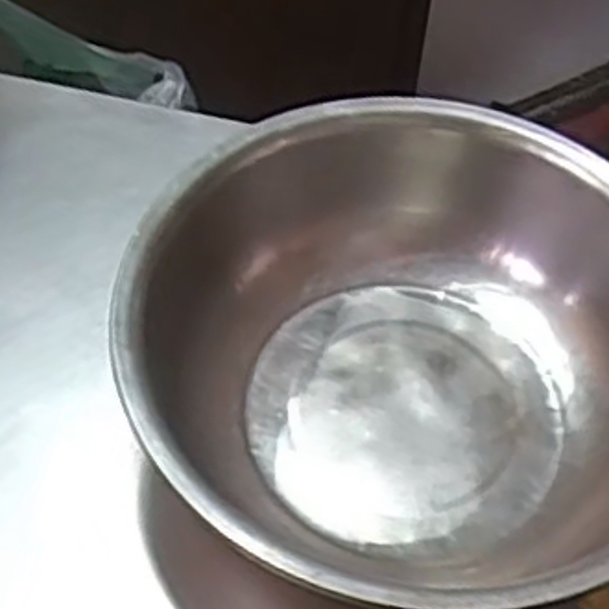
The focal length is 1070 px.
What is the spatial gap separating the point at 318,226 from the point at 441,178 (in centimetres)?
10.3

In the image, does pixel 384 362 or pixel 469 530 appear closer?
pixel 469 530

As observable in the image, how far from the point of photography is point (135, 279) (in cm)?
66.5

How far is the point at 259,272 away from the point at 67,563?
0.753 feet

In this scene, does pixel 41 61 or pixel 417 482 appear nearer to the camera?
pixel 417 482

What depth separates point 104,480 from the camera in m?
0.718

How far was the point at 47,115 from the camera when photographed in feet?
3.032

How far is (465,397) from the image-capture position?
774 millimetres

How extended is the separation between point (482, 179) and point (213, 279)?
221 millimetres

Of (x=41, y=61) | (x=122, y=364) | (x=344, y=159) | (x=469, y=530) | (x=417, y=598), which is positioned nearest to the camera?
(x=417, y=598)

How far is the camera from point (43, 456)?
72.9 cm

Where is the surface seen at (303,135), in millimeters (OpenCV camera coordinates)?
(-1, -122, 766)

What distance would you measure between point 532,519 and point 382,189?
0.846 ft

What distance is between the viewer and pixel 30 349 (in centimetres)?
76.5

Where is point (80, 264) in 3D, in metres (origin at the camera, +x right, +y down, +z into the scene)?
(-0.171, -0.031, 0.818)

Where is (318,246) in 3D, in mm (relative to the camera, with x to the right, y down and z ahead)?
(10, -42, 775)

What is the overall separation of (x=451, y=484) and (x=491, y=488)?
28 millimetres

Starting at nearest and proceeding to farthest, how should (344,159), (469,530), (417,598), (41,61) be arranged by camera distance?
(417,598) < (469,530) < (344,159) < (41,61)

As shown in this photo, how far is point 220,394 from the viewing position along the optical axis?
2.344ft

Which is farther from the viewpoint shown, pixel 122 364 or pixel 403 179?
pixel 403 179

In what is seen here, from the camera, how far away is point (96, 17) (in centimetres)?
160.7

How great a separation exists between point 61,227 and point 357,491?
0.316 metres

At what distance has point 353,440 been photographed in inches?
29.40
